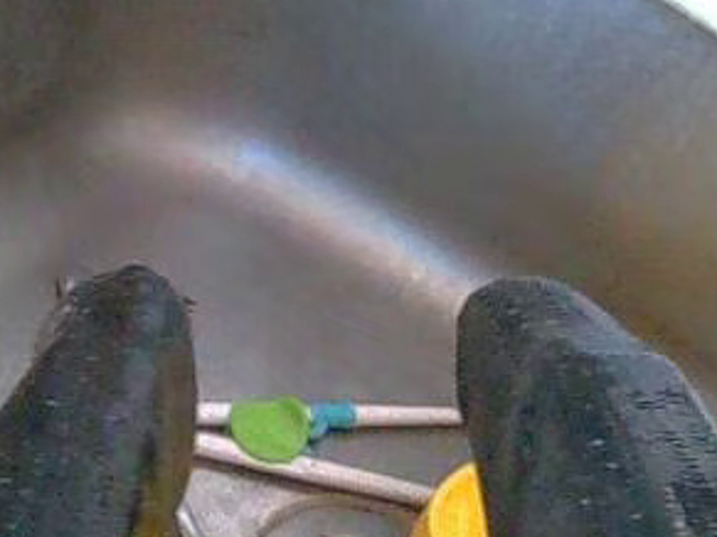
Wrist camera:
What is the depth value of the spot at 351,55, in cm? 35.3
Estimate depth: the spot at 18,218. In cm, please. 33.0
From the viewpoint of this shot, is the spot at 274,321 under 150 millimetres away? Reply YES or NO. NO
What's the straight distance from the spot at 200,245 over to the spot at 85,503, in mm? 306
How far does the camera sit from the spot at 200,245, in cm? 36.3
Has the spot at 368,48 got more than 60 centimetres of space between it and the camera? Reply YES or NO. NO
